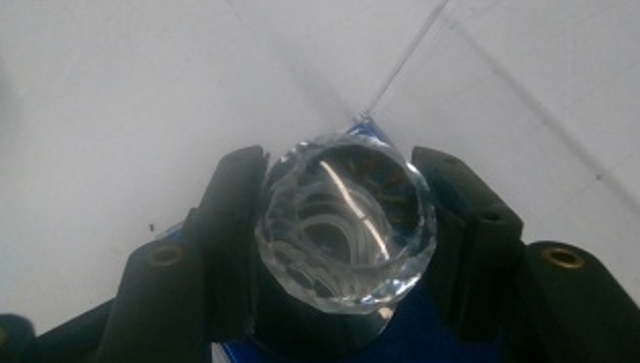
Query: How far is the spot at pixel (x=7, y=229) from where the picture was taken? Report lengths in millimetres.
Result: 150 millimetres.
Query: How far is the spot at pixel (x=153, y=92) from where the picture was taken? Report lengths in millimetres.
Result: 177 millimetres.
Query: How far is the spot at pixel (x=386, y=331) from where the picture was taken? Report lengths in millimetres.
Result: 135 millimetres.
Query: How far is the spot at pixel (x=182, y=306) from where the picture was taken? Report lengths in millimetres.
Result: 61 millimetres.
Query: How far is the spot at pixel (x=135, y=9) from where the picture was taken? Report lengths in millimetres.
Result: 194 millimetres.
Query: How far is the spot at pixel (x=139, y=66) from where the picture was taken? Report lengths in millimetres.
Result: 182 millimetres.
